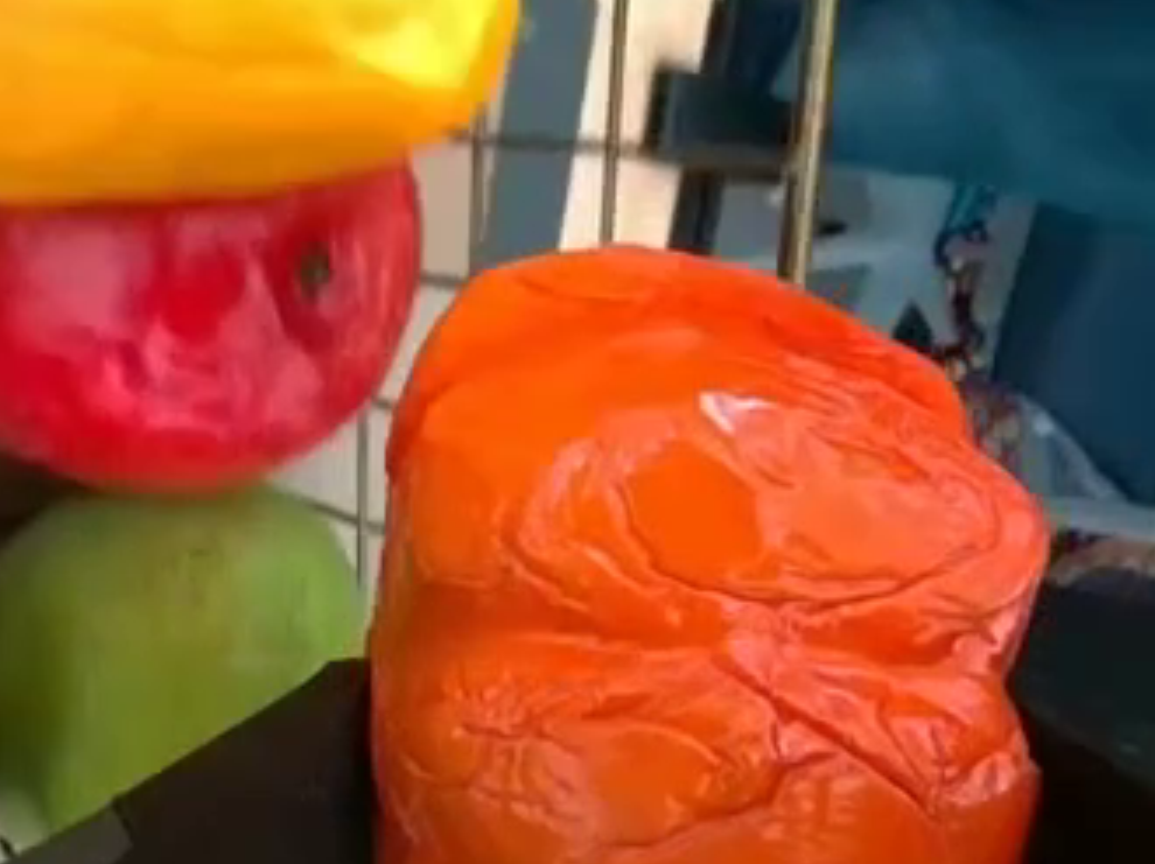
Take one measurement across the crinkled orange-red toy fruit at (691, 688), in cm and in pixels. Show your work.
Actual size ≈ 5.0 cm
Edge pixels: (373, 664), (1015, 714)
Size in the image = √((1015 - 373)² + (714 - 664)²) = 644 px
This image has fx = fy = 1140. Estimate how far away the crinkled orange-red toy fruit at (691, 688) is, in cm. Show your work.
Depth = focal length · actual size / size in the image = 1140 · 5.0 / 644 = 8.9 cm
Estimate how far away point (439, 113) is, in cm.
12.0
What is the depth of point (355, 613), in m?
0.196
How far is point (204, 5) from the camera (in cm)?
10.1
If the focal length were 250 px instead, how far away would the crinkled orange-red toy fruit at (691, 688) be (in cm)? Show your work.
Depth = focal length · actual size / size in the image = 250 · 5.0 / 644 = 1.9 cm
